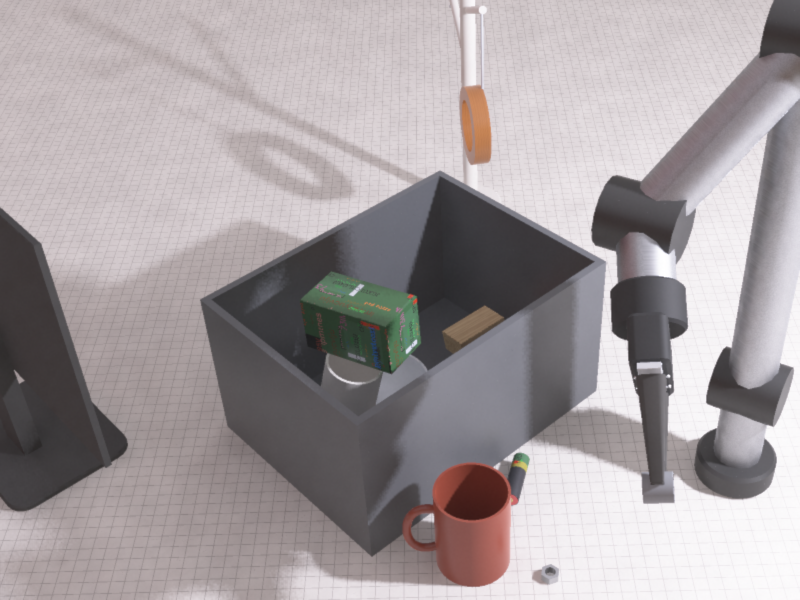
(1) I'd like the distance from the camera to the mug at [468, 540]. Give it in m.
Solution: 1.22 m
(2) I'd like the distance from the camera to the box at [361, 322]. Give it in m.
Solution: 1.32 m
(3) I'd like the distance from the camera to the block at [470, 328]. Give it in m.
Solution: 1.43 m
(4) I'd like the distance from the camera to the battery at [517, 475]. Give it in m.
Solution: 1.37 m
